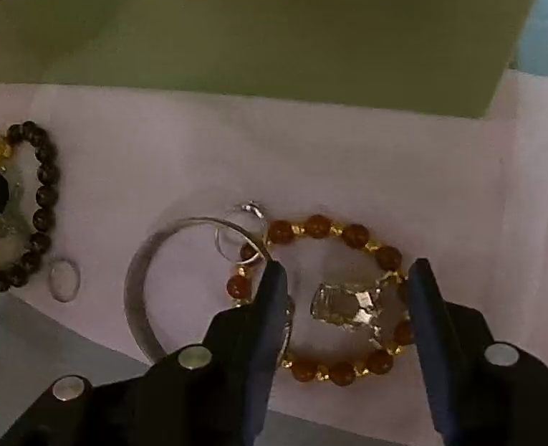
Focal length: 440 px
The distance from the surface at (26, 264) to the surface at (205, 270) is 9cm.
Between the surface at (205, 270) and the surface at (389, 439), the one more in the foreground is the surface at (389, 439).
From the look of it, the surface at (462, 132) is 14cm from the camera.
From where the picture was taken, the surface at (26, 264) is about 17cm away.
The surface at (238, 180) sits 15cm from the camera.
From the lens, the surface at (54, 400) is about 7cm away.
Looking through the camera, the surface at (51, 265) is about 17cm away.
